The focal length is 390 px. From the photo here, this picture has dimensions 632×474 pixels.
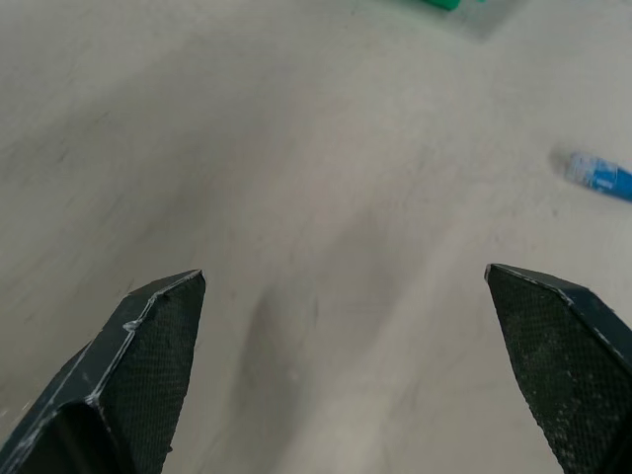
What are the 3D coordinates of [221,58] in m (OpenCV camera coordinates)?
(-0.043, -0.086, 0.187)

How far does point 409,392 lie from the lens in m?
0.13

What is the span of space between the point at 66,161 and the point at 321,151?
4.06 inches

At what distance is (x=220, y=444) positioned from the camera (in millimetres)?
114

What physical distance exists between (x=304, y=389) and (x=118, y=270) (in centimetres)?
7.6

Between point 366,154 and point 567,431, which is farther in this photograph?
point 366,154

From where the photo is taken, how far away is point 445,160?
17.9 centimetres

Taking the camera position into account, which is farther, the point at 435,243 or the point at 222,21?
the point at 222,21

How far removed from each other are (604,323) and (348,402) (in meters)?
0.08

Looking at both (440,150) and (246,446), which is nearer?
(246,446)

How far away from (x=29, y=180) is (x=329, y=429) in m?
0.14

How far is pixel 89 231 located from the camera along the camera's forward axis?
5.54 inches

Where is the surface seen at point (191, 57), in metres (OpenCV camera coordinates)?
(-0.057, -0.086, 0.185)

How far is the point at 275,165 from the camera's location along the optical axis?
0.16 metres

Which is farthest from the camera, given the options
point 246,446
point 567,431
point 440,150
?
point 440,150

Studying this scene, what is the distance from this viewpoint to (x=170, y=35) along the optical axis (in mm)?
190

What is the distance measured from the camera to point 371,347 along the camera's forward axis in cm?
13.4

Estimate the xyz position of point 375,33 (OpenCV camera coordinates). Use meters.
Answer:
(0.036, -0.112, 0.212)

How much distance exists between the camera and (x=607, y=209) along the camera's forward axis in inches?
6.95

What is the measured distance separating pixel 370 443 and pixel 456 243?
8.4cm

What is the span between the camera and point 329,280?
14.3 cm

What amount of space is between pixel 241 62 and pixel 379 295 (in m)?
0.13

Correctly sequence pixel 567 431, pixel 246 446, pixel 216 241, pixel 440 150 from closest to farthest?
pixel 567 431, pixel 246 446, pixel 216 241, pixel 440 150
